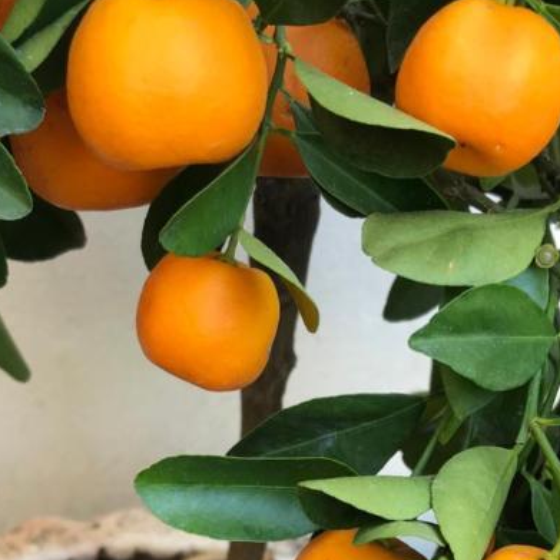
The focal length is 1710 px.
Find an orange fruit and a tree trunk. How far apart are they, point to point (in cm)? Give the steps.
Orange fruit: at (166, 78), depth ≈ 37.8 cm
Tree trunk: at (257, 406), depth ≈ 61.8 cm
Offset across the image ≈ 5.8 cm
Depth offset = 61.8 − 37.8 = 24.0 cm
Straight-line distance = √(offset across the image² + depth offset²) = √(5.8² + 24.0²) = 24.7 cm
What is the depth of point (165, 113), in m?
0.381
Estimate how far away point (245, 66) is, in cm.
38.6
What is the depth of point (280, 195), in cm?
55.9
